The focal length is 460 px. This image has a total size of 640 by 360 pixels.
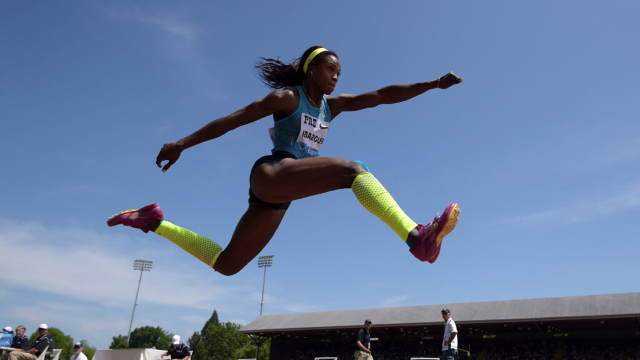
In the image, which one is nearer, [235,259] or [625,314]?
[235,259]

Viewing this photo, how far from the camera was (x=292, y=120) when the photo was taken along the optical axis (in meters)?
3.17

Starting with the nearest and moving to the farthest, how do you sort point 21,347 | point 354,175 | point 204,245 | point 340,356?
point 354,175 < point 204,245 < point 21,347 < point 340,356

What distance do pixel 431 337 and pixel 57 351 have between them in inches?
812

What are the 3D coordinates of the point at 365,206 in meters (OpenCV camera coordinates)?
(0.26, 0.15, 2.62)

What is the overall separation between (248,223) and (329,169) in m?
0.98

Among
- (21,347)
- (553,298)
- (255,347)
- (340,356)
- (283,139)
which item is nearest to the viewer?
(283,139)

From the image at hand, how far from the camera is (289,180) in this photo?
2.77 meters

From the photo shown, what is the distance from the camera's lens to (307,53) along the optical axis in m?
3.61

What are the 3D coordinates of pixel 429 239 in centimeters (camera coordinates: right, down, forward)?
(56, 30, 234)

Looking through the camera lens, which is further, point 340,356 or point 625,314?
point 340,356

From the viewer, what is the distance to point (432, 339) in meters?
27.1

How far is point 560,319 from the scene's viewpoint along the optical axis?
19250mm

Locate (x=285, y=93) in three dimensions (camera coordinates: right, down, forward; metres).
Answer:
(-0.23, -0.58, 3.07)

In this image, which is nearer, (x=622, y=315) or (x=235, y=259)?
(x=235, y=259)

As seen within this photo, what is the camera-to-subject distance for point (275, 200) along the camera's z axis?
2.99 m

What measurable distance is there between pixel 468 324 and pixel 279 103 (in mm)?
21031

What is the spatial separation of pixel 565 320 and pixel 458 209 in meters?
20.3

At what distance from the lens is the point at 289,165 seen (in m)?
2.80

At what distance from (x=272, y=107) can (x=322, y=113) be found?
0.48 meters

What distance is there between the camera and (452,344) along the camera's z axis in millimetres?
8891

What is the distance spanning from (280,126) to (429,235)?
4.47 ft

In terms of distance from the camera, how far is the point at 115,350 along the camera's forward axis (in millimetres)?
8820
